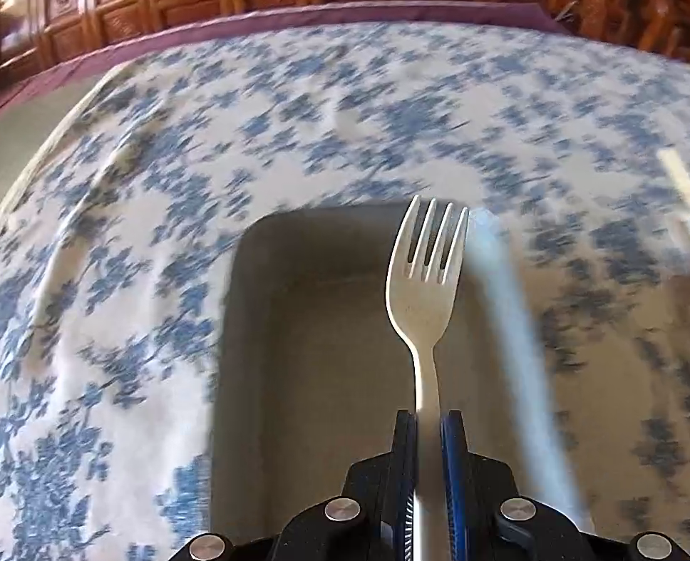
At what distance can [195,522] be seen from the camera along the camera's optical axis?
0.169m

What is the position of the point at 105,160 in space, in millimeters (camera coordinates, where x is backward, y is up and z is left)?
(-372, 118, 237)

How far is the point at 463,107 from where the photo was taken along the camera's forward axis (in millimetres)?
372

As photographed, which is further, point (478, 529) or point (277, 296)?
point (277, 296)

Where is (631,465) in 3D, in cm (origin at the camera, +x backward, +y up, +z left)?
(-16.2, -8.8, -13.4)

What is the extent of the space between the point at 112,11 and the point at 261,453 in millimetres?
1429

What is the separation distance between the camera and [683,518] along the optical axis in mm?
138

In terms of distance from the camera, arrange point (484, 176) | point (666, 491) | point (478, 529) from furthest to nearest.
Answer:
1. point (484, 176)
2. point (666, 491)
3. point (478, 529)

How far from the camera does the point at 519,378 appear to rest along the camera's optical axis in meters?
0.167

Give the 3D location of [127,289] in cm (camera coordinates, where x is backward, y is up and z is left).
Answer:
(-26.2, -0.3, 14.3)

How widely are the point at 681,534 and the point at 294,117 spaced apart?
16.20 inches

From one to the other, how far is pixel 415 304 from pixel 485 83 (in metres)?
0.359

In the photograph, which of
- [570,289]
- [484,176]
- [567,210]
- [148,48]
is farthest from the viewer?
[148,48]

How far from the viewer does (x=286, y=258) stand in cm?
22.6

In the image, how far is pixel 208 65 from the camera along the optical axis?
1.579 ft

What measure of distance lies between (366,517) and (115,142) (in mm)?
443

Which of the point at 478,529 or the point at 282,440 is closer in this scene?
the point at 478,529

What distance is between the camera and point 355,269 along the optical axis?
0.238 m

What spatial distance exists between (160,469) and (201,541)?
0.455 ft

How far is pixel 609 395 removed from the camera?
18.7cm

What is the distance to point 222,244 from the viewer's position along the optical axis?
27.8 centimetres

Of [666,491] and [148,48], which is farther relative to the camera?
[148,48]

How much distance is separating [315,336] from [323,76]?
321 millimetres
